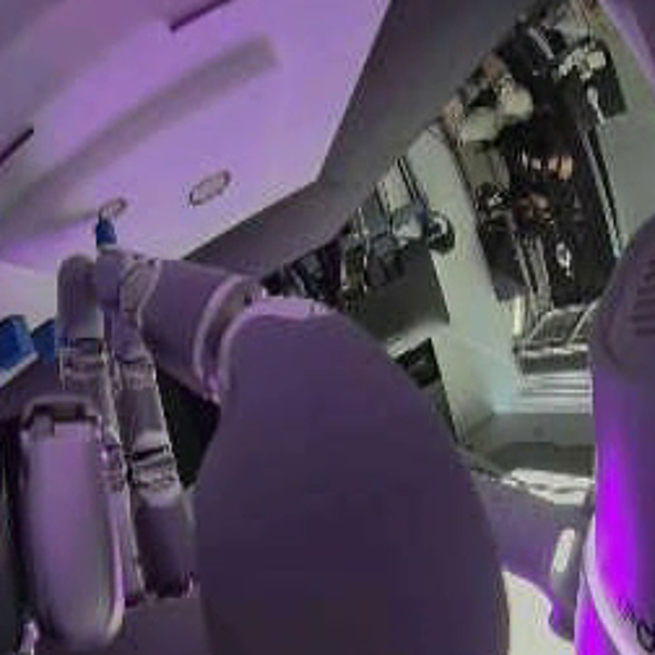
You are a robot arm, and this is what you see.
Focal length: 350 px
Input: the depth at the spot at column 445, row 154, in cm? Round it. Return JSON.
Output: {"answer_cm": 309}
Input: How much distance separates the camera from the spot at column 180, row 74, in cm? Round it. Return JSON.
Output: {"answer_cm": 8}
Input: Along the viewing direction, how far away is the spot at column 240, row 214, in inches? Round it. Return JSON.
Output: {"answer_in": 9}
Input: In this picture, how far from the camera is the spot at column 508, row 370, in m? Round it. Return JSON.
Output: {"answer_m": 3.44}
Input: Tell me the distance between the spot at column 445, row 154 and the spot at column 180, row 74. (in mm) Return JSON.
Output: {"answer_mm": 3426}
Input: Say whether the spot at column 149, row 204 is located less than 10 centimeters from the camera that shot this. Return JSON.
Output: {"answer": false}
